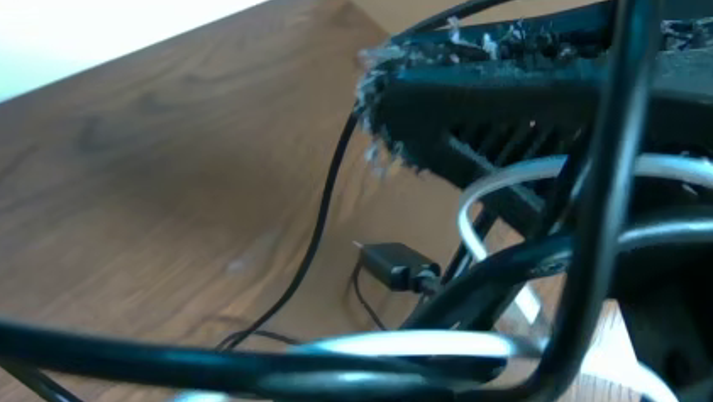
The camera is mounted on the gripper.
Point <439, 229> is it farther from camera than point <344, 44>? Reply YES or NO.
NO
what is distance between point <485, 184> and point <36, 150>
Reply in plain English.
Straight line: 59.9 centimetres.
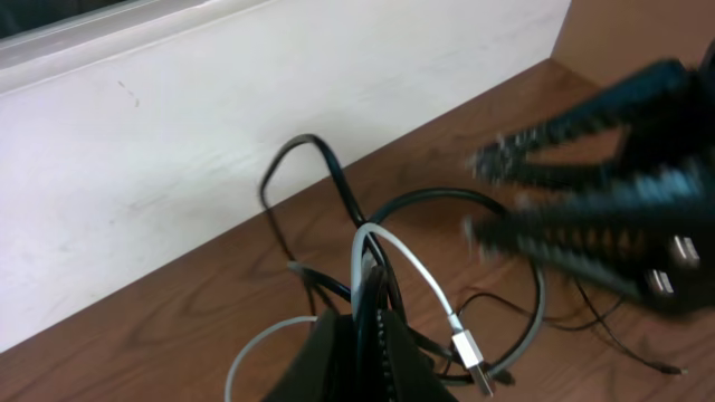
Point <341, 60> is it farther from camera than point <364, 170>? Reply YES or NO.
NO
what is distance between point <228, 341> and point <560, 16>
Reply in plain English.
Straight line: 96.3 centimetres.
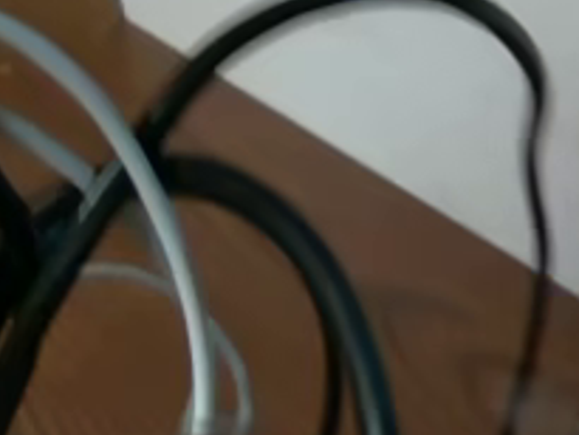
Point <498, 1> is it farther from camera than point <278, 120>? Reply YES or NO.
NO
what is distance between point <391, 252> and point <278, 120>
Reply in plain English.
Straight line: 21.5 centimetres.
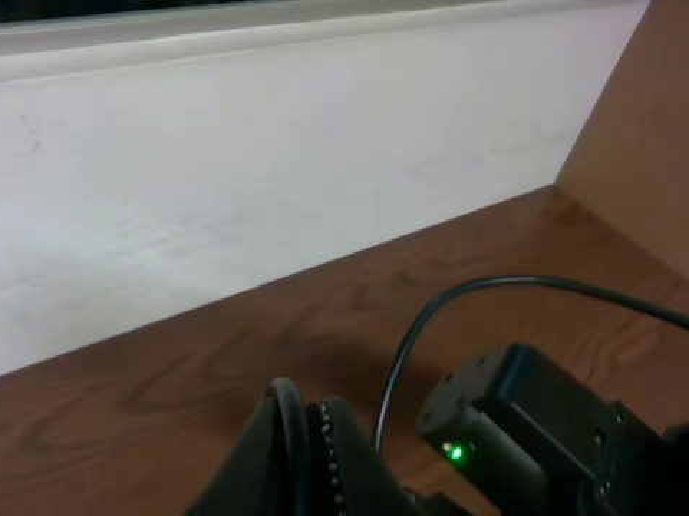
Point <45, 162> is it farther from camera than point <200, 308>? Reply YES or NO.
NO
what is distance between point <200, 308> and point <220, 164>
Reply in plain English.
Straight line: 23.3 centimetres.
